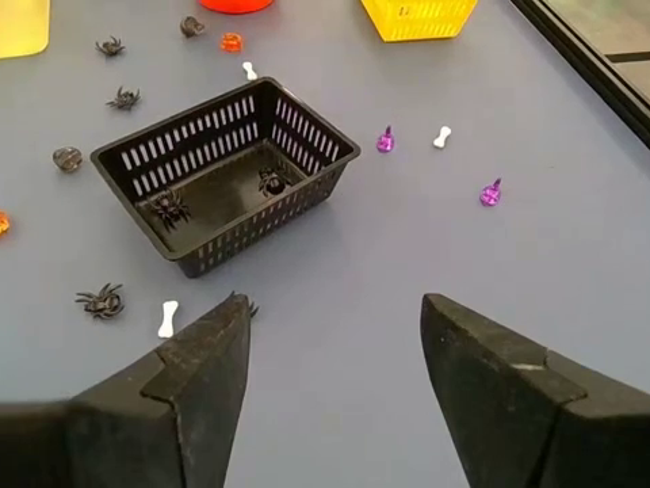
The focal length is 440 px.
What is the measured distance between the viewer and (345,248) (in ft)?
1.081

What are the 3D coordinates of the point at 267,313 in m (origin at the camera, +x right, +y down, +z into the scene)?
(-0.039, 0.046, 0.292)

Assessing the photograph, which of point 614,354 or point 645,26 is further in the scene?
point 645,26

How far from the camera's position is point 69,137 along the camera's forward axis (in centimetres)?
37.0

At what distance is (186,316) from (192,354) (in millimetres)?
225

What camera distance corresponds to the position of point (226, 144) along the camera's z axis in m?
0.355

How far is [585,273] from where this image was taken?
33.6cm

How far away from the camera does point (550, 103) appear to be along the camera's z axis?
1.497 feet

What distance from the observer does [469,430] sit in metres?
0.089

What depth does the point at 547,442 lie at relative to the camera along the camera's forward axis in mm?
65

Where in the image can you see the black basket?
[225,178]

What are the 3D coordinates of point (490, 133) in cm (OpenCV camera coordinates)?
(15.3, -10.3, 42.2)

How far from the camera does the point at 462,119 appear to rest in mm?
429

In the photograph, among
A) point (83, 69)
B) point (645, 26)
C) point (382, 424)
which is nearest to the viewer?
point (382, 424)

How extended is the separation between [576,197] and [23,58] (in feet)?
1.781

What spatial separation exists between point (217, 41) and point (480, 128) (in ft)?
0.953

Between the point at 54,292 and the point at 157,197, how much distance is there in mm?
99

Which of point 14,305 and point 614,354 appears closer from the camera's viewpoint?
point 14,305
